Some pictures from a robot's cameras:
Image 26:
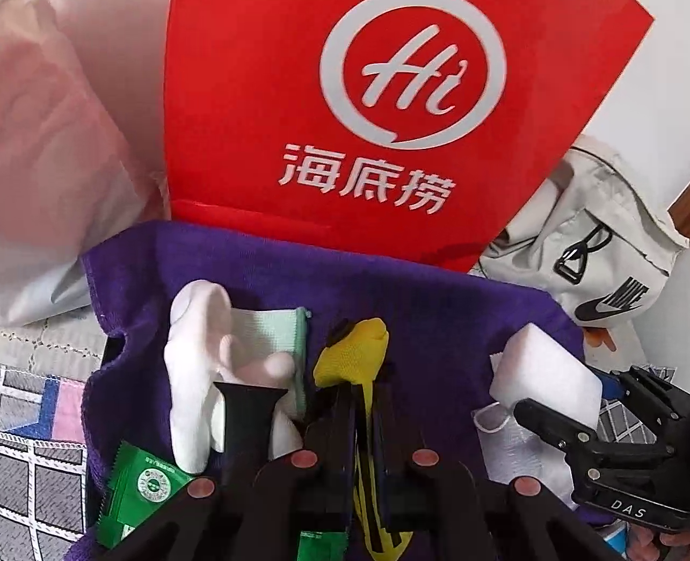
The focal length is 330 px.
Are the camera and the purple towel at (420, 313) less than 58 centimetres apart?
yes
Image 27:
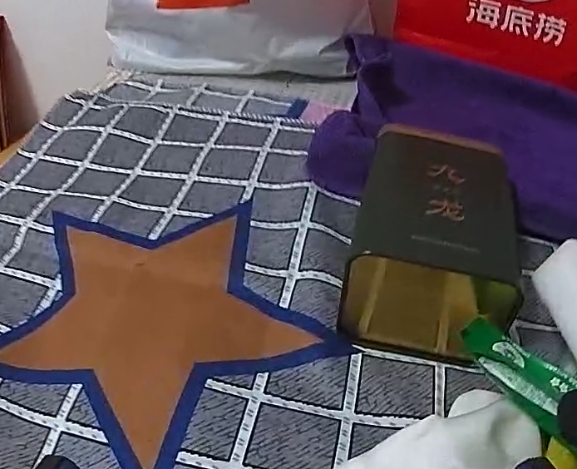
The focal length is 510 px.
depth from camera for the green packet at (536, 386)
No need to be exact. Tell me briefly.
17 centimetres from the camera.
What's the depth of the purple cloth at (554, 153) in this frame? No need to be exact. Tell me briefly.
41 centimetres, roughly.
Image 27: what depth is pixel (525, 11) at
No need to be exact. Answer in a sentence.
It's roughly 42 centimetres from the lens.
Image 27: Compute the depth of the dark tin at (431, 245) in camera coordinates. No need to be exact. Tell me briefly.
Approximately 22 centimetres.
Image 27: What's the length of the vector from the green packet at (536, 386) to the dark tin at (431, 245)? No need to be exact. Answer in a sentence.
It comes to 8 centimetres.
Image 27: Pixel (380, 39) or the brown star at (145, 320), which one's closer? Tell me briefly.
Should be the brown star at (145, 320).
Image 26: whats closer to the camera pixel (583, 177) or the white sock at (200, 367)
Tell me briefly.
the white sock at (200, 367)
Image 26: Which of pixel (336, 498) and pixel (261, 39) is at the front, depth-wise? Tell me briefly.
Pixel (336, 498), I think.
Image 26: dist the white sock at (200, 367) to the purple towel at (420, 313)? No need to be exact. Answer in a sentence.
My estimate is 16 centimetres.
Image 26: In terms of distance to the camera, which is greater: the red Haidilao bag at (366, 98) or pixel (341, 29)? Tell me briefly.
Probably the red Haidilao bag at (366, 98).
